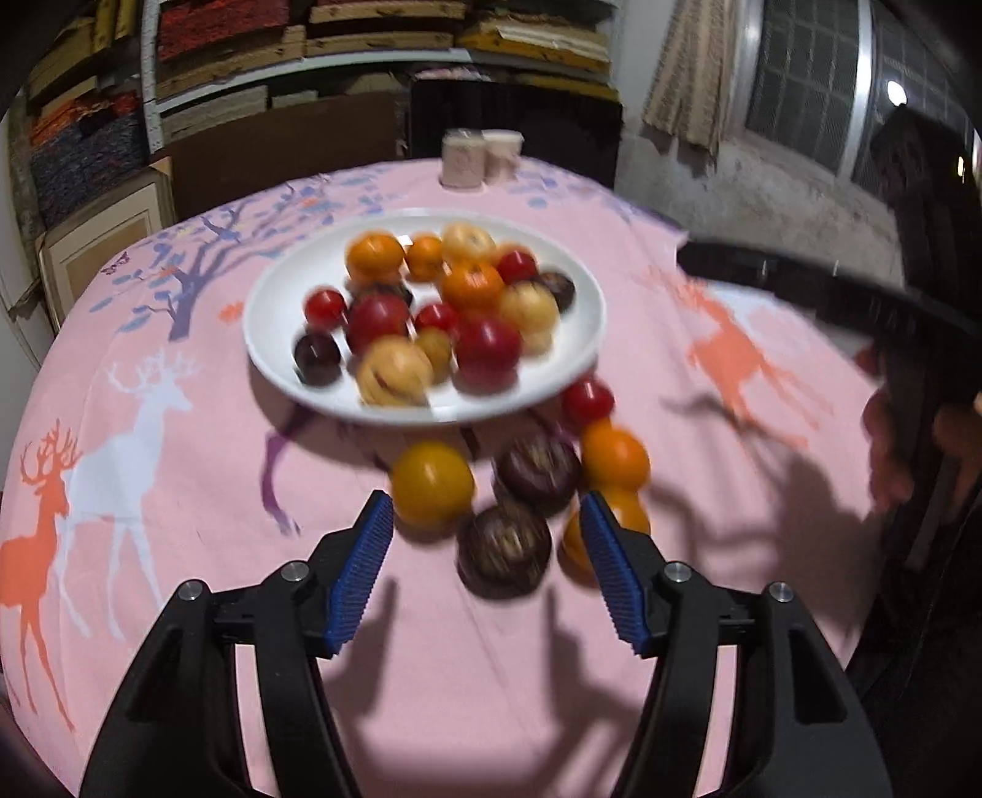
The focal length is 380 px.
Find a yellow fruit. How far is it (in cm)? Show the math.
Pixel: (431, 484)
Edges: (423, 441), (441, 528)
Size in pixels = √((441 − 423)² + (528 − 441)²) = 89 px
Physical size ≈ 3.8 cm
Depth = focal length × physical size ÷ size in pixels = 380 × 3.8 ÷ 89 = 16.2 cm
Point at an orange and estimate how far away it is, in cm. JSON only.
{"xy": [615, 458], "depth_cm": 16.8}
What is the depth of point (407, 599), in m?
0.145
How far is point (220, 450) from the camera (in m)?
0.180
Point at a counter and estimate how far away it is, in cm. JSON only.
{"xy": [185, 491], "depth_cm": 15.8}
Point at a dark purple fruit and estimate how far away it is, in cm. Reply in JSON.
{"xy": [504, 550], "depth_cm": 14.3}
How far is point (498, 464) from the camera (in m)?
0.179
